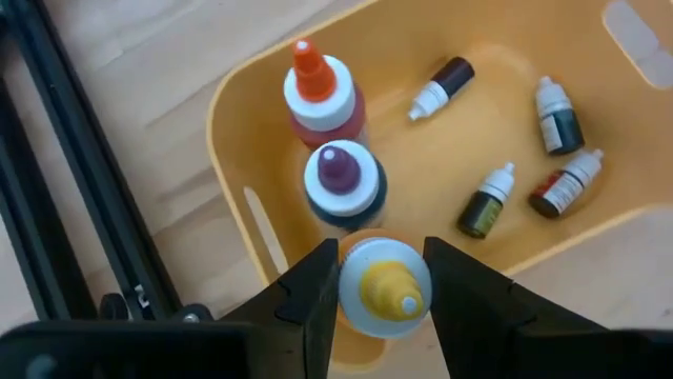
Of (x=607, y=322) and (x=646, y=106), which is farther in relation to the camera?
(x=607, y=322)

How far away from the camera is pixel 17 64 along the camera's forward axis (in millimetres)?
261

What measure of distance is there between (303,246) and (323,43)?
0.11 m

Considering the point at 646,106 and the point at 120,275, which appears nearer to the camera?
the point at 646,106

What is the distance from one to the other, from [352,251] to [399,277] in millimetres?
17

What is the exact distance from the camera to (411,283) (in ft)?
0.27

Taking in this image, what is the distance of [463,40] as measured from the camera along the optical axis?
0.693 feet

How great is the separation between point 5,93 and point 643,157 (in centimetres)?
42.3

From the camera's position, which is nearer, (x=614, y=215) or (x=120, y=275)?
(x=614, y=215)

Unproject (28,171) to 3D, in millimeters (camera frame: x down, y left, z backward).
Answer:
(-16, 218, -236)

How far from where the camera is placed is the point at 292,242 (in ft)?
0.61

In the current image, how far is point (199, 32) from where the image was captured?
9.86 inches

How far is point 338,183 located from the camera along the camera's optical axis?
0.377ft

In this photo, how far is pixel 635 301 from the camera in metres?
0.20

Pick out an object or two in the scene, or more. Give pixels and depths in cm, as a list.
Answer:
- yellow-capped food coloring bottle (384, 286): 8.2 cm
- orange cap (314, 90): 12.2 cm
- purple cap (342, 180): 11.4 cm

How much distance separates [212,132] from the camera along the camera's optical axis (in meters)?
0.15

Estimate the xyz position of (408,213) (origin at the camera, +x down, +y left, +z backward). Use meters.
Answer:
(0.012, -0.043, -0.211)

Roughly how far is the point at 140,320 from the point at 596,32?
0.30 m
